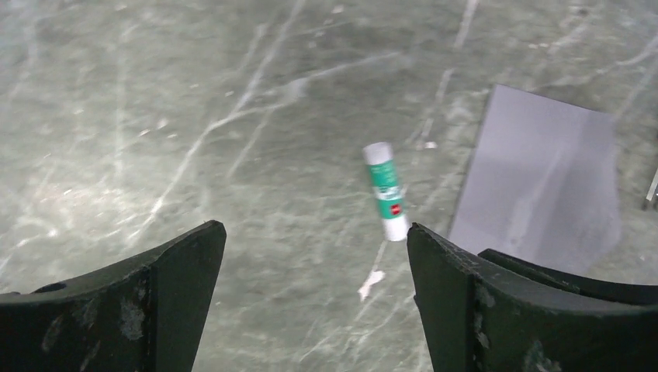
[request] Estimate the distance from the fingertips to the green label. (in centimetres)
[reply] 12.1 cm
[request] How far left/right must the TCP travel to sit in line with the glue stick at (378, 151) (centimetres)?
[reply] 4.3 cm to the right
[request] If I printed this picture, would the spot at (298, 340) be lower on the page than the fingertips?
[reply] yes
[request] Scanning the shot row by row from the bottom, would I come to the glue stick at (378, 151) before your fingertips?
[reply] no
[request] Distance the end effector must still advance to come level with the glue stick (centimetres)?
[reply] 10.1 cm
